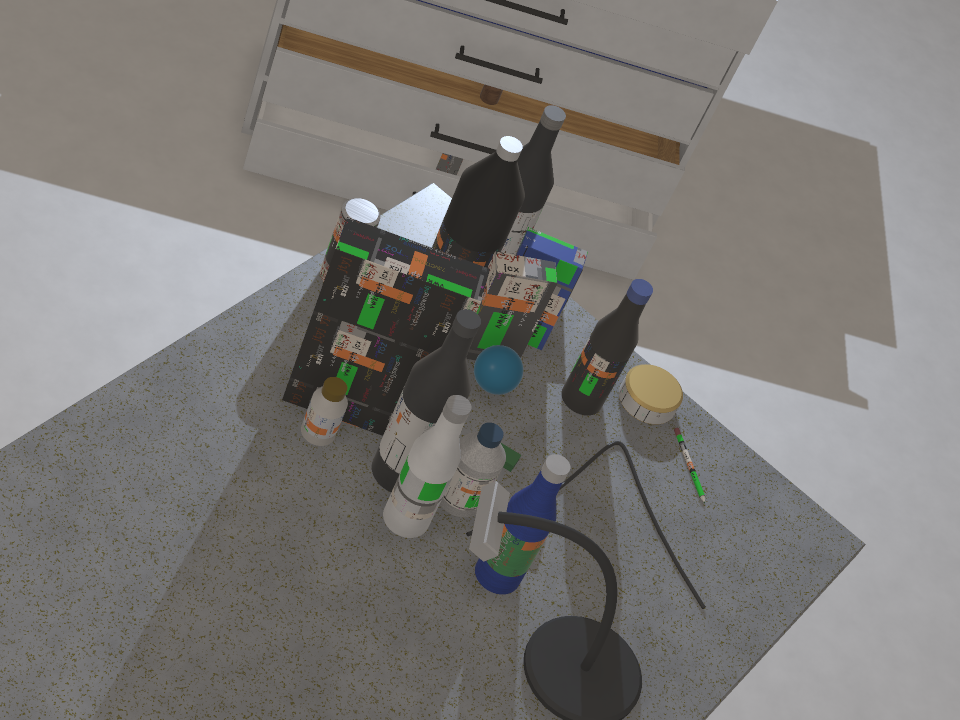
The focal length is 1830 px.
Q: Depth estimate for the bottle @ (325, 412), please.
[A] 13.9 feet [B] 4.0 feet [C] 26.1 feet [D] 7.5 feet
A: D
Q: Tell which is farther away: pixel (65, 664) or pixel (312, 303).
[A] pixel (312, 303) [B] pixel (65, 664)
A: A
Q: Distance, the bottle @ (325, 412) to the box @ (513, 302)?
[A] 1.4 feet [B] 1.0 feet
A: B
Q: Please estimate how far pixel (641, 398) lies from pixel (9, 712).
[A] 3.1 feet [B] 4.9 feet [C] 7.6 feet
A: A
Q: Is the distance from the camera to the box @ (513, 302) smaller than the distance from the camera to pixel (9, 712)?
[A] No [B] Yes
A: A
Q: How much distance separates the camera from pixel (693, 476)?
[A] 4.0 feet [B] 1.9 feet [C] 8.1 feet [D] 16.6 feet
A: C
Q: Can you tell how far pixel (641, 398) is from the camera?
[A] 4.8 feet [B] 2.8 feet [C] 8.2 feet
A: C
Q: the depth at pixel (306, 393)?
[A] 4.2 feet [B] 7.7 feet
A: B
